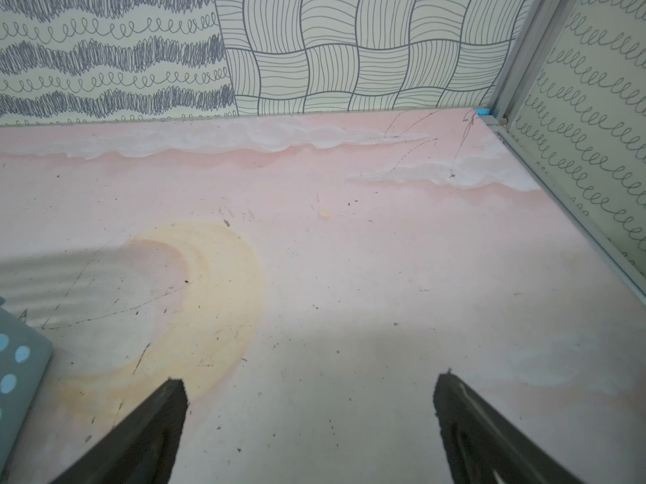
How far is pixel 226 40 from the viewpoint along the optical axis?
33.3 cm

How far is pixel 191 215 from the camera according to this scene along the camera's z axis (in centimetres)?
25.0

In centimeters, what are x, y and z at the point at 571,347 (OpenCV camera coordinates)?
(15.9, 6.3, 18.5)

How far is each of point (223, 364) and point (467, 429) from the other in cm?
14.0

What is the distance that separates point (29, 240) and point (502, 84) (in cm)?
58.4

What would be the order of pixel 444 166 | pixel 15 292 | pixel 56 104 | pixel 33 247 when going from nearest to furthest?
pixel 15 292
pixel 33 247
pixel 444 166
pixel 56 104

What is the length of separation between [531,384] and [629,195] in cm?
24.6

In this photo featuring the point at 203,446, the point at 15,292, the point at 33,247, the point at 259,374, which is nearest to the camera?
the point at 203,446

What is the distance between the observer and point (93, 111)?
37.7cm

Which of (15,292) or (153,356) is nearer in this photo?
(153,356)

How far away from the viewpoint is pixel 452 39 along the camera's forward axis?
361 millimetres

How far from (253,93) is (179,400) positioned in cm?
38.9

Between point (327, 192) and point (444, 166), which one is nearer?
point (327, 192)

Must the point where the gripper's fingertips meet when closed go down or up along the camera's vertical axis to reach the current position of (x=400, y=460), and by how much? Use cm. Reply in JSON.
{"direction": "down", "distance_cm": 5.7}

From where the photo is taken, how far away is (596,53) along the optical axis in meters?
0.305

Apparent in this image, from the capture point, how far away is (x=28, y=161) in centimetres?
29.8

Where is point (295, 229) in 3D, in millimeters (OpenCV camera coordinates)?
(-25, -11, 242)

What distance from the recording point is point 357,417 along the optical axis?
0.514ft

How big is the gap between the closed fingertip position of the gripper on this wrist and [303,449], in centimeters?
7.5

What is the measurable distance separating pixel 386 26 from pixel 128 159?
1.151ft

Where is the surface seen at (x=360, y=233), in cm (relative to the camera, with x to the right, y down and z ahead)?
(3.3, -0.7, 24.2)

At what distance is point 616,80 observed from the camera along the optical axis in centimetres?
28.9

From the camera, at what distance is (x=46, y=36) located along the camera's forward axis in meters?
0.309

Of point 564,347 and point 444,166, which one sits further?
point 444,166

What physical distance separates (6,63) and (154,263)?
374 millimetres

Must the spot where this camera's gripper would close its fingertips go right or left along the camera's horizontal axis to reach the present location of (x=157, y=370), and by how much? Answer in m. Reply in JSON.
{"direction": "left", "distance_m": 0.099}

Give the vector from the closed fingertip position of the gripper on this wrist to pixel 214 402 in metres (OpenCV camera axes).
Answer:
(-0.059, 0.039, 0.062)
